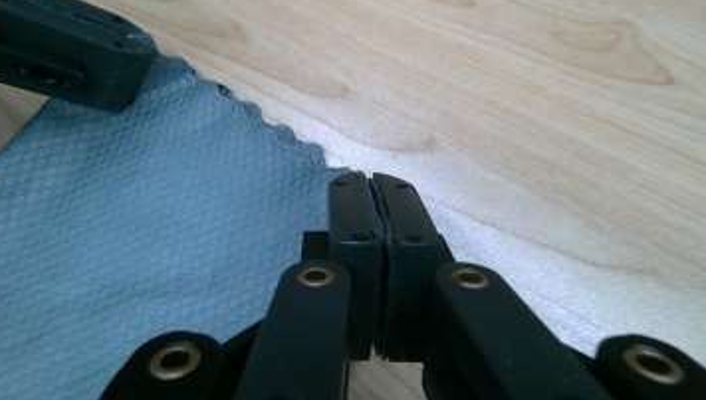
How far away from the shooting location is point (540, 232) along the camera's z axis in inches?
4.63

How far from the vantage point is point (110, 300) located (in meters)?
0.10

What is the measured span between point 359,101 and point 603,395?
0.352 ft

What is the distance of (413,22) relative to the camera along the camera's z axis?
0.15 meters

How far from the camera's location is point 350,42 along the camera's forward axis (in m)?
0.15

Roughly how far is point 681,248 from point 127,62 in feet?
0.50

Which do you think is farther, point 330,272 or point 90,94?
point 90,94

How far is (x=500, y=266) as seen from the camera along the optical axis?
0.374 ft

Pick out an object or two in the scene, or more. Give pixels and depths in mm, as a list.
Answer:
- weave (112, 256): 100 mm

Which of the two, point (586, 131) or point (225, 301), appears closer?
point (225, 301)

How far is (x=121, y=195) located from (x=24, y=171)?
2.8cm

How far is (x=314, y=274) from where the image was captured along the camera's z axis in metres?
0.07

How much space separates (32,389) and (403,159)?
0.379ft

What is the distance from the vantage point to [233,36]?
0.504ft

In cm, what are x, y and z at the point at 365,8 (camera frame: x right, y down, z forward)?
(0.5, -7.0, 15.6)

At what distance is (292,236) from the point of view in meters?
0.10

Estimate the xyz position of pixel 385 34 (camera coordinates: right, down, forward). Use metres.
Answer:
(0.011, -0.058, 0.151)

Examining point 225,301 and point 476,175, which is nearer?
point 225,301
